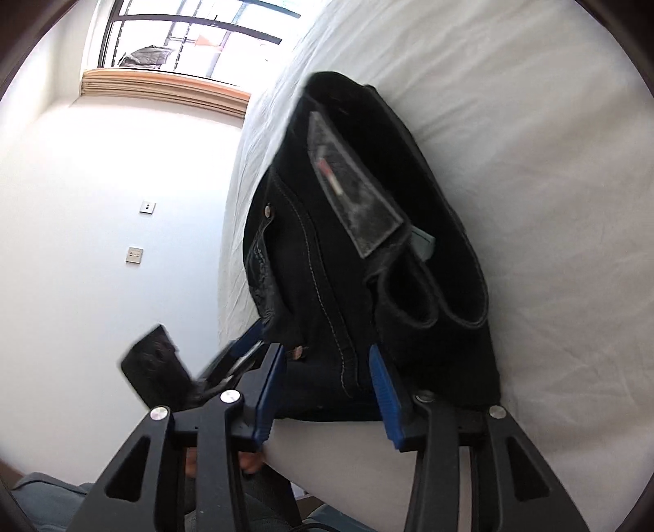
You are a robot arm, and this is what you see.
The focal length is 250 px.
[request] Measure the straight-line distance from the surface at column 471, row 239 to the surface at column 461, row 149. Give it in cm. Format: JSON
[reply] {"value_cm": 4.8}
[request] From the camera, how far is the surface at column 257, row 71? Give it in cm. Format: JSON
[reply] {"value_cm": 200.2}
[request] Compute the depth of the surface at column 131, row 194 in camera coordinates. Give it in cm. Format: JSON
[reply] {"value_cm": 119.4}
